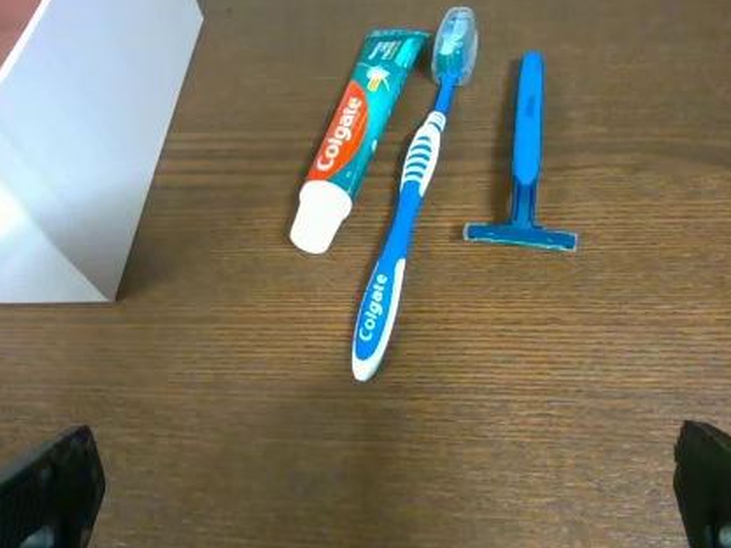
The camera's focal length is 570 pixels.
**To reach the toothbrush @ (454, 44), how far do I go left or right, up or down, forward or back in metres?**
0.037 right / 0.048 up / 0.215 forward

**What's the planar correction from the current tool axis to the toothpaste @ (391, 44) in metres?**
0.008 right / 0.046 up

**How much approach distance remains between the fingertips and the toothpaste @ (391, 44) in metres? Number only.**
0.236

